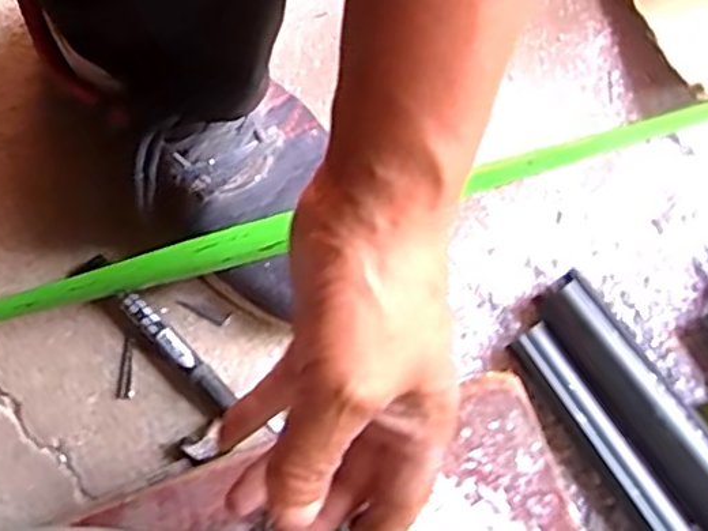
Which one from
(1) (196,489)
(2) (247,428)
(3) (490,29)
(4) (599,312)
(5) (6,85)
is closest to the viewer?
(3) (490,29)

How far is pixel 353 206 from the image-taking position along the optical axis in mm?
276

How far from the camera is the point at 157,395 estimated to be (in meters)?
0.467

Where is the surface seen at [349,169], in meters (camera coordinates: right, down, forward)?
(-0.002, -0.035, 0.281)

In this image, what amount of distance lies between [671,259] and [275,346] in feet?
0.847

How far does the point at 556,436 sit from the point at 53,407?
30.0 centimetres

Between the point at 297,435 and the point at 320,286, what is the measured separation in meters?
0.054

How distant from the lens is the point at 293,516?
29.7 centimetres

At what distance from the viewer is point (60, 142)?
0.511m

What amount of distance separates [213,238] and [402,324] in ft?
0.629

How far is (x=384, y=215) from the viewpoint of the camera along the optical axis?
0.271 metres

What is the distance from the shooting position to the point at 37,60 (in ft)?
1.724

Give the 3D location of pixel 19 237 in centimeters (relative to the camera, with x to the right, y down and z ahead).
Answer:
(-21.0, -1.8, 49.2)

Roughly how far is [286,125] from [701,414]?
295mm

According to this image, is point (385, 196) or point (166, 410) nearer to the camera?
point (385, 196)

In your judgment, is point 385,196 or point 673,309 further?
point 673,309

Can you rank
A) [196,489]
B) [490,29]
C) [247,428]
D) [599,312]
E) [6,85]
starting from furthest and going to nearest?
[6,85]
[599,312]
[196,489]
[247,428]
[490,29]

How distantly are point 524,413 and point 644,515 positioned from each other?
90mm

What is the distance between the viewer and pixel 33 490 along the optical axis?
452mm

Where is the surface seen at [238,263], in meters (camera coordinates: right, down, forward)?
(-0.065, -0.001, 0.441)

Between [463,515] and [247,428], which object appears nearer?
[247,428]

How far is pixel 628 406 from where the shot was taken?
0.459 metres

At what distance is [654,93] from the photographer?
1.728ft
